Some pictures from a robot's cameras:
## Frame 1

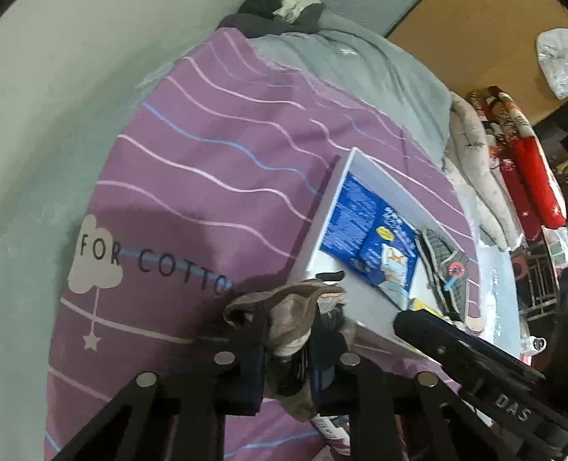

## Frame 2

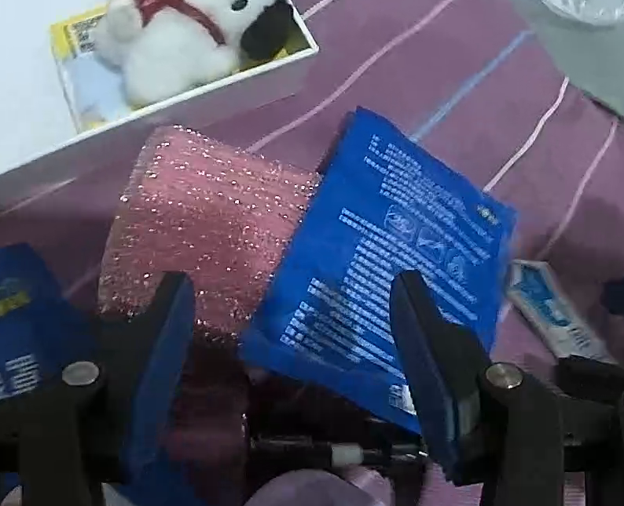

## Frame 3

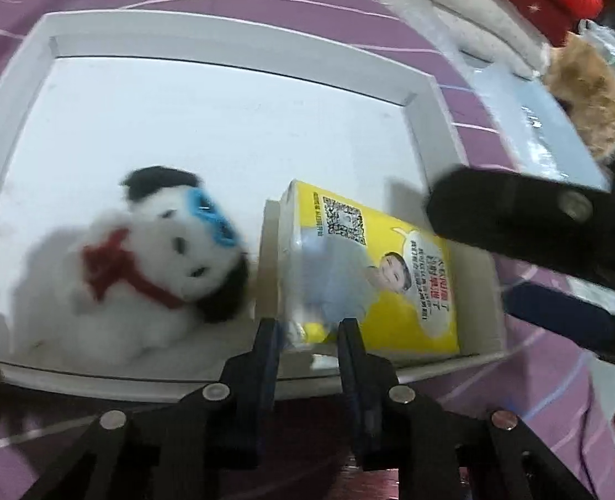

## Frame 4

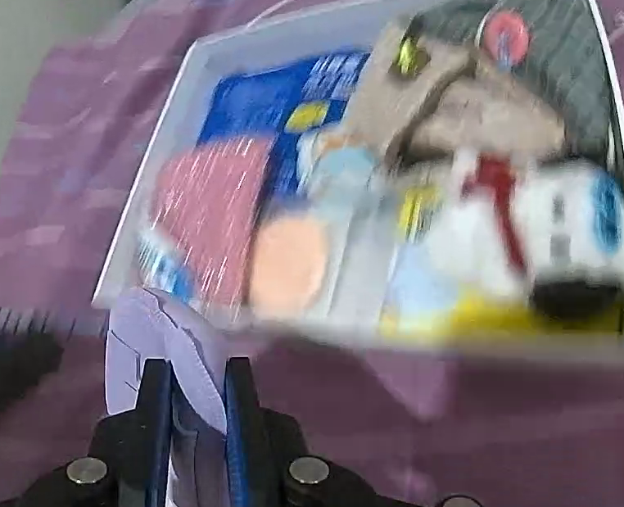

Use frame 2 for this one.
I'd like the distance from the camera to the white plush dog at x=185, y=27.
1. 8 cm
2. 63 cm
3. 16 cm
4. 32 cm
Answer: 3
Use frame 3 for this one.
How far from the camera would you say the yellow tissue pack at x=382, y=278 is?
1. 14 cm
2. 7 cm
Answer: 1
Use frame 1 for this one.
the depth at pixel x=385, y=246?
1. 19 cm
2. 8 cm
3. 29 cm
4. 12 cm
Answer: 3
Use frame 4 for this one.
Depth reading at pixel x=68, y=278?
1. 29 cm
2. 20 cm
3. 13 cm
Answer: 1
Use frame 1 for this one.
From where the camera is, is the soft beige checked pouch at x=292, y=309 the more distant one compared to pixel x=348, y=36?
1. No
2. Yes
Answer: 1
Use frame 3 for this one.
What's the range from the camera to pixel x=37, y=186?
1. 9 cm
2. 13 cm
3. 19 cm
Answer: 2
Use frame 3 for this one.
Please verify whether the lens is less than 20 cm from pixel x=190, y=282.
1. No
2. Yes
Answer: 2
